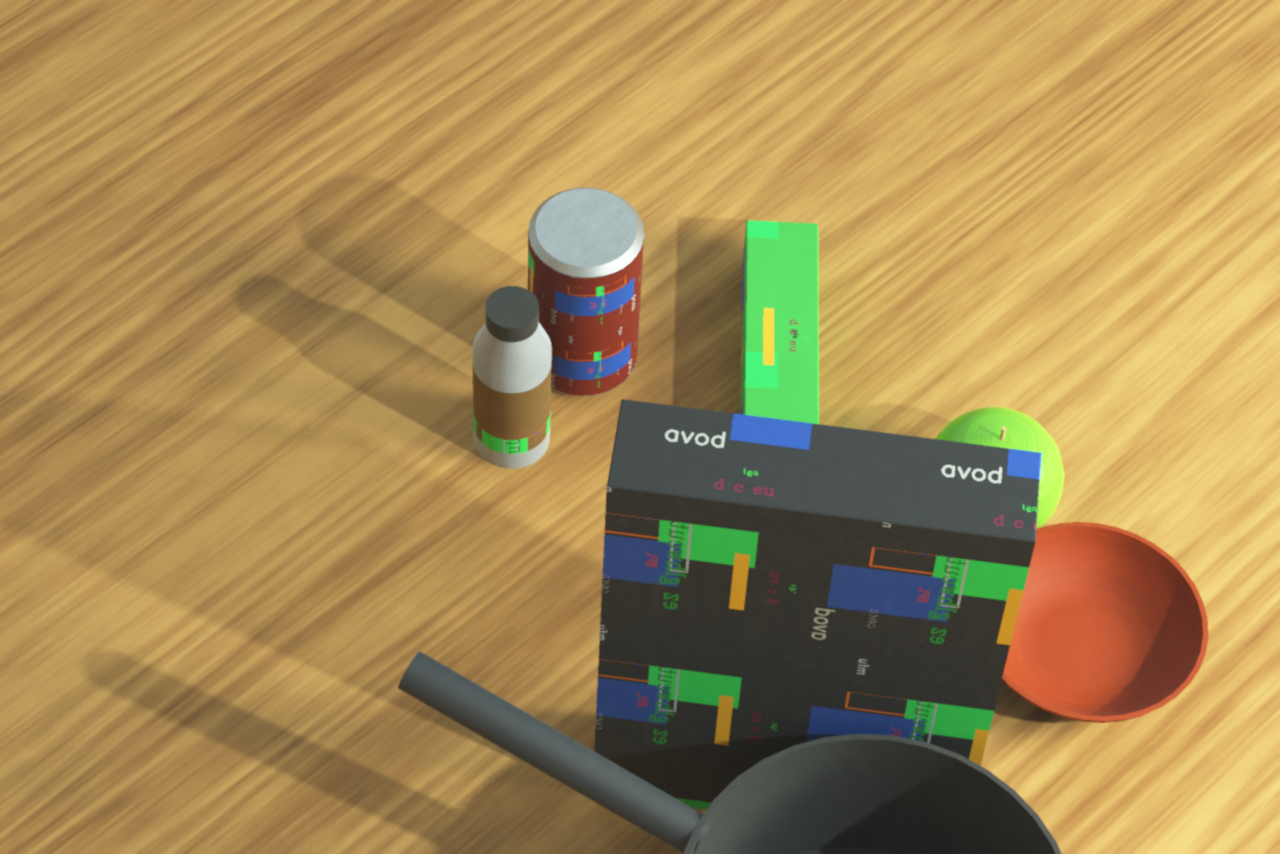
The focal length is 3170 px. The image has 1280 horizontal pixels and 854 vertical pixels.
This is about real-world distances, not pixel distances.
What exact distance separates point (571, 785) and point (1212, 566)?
1.458 feet

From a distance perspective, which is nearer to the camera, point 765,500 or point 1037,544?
point 765,500

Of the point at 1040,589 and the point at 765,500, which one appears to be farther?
the point at 1040,589

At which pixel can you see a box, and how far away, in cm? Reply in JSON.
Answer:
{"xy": [800, 590], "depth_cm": 153.9}

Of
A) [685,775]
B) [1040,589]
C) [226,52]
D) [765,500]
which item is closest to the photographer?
[765,500]

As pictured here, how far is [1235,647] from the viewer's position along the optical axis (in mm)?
1799

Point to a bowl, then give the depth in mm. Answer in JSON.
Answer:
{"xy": [1104, 625], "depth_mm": 1800}

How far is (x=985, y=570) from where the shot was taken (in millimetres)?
1504

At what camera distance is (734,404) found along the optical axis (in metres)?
1.887

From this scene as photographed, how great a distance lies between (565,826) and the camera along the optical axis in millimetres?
1717

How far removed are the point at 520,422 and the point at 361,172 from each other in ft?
0.822

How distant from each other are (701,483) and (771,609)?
97mm

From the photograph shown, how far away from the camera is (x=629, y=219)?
1.810m

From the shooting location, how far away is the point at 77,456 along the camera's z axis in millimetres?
1849

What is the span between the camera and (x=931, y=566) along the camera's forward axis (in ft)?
4.946

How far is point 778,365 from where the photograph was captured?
6.088 feet

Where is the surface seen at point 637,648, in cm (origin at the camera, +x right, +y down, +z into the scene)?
(-0.1, 11.2, 160.1)

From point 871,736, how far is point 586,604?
0.239 metres

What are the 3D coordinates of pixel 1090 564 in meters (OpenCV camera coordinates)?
(0.258, 0.079, 1.812)
